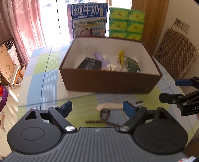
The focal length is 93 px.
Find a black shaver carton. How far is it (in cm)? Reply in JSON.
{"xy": [89, 63], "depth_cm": 38.0}
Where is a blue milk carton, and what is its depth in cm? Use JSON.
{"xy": [88, 20], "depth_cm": 42.5}
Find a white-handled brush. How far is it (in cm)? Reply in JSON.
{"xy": [109, 106], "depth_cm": 29.7}
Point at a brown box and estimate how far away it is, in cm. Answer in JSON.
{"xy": [109, 81], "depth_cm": 28.1}
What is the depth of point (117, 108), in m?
0.300
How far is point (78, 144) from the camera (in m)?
0.046
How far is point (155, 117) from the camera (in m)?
0.069
